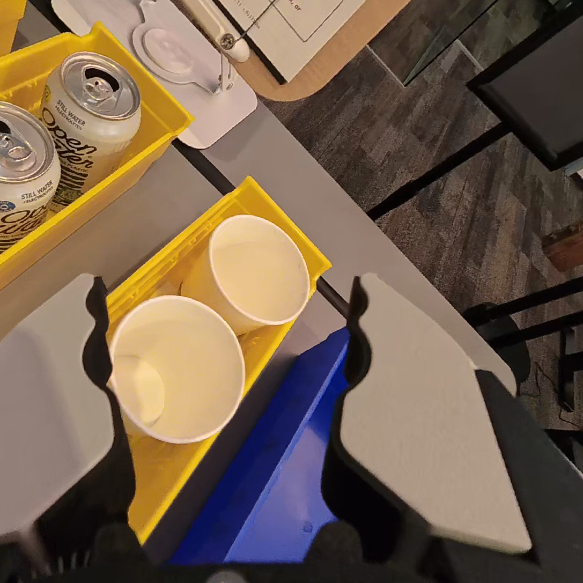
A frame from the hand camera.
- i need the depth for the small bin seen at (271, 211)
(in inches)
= 14.7
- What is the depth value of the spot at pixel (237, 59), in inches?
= 14.7
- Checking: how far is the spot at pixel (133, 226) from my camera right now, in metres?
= 0.395
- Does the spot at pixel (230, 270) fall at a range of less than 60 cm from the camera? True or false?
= True
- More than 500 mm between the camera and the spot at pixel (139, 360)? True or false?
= False
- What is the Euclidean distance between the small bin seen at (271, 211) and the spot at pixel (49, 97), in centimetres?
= 18.6
